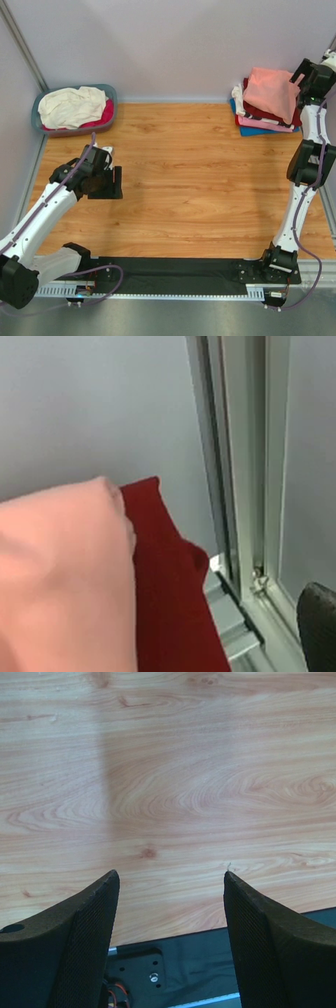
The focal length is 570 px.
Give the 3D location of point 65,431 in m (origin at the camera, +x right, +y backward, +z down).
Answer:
(-0.041, -0.224, -0.028)

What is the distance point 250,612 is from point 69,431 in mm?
184

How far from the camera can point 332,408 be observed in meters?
0.199

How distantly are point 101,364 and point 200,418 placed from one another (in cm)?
6.4

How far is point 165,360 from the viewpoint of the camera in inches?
8.69

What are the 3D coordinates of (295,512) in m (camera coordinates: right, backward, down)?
(0.061, -0.279, 0.004)

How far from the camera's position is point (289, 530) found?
0.300 m

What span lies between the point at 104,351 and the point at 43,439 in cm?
4.3

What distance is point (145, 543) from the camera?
24.0 centimetres

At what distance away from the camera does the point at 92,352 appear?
7.92 inches

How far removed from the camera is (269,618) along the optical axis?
13.92 inches

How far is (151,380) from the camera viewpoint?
22.6 centimetres

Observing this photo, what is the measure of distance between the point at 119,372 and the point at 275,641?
0.204 meters

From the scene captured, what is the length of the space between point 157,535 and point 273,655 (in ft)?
0.479

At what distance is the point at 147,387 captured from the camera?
22.8cm

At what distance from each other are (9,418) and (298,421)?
0.111 meters

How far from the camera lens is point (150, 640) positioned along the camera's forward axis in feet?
0.782

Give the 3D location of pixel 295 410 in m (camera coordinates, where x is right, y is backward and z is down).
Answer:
(0.049, -0.226, -0.036)
